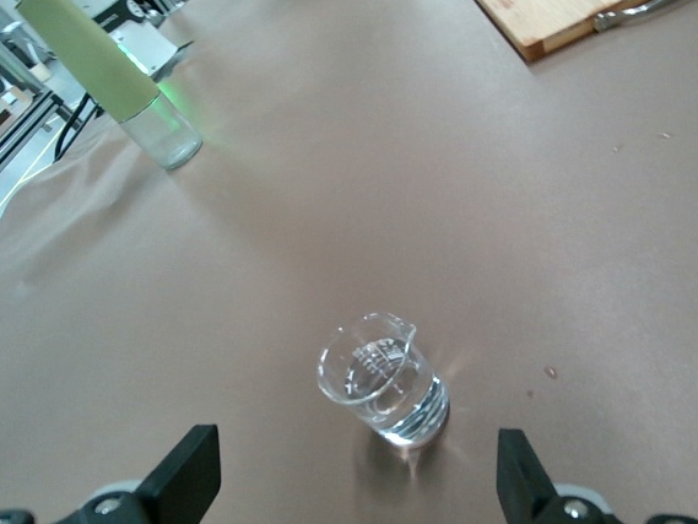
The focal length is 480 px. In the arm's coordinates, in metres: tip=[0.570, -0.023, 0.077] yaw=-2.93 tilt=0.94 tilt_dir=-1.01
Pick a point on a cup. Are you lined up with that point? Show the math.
Cup: at (373, 371)
Going straight down, the gripper lands at: (448, 503)
Error right in the image ≈ -0.028 m
Error up in the image ≈ 0.065 m
Image right, in the arm's axes = (cos(yaw), sin(yaw)) = (cos(-2.93), sin(-2.93)) = (-0.978, -0.210)
Image up, in the arm's axes = (-sin(yaw), cos(yaw)) = (0.210, -0.978)
Move = error right × image right + error up × image up = -0.028 × (-0.978, -0.210) + 0.065 × (0.210, -0.978) = (0.041, -0.058) m
New position = tip + move = (0.570, -0.023) + (0.041, -0.058) = (0.611, -0.081) m
Distance to move = √(0.041² + (-0.058)²) = 0.071 m
Lined up (within 0.02 m)? 0.071 ≥ 0.02, so no
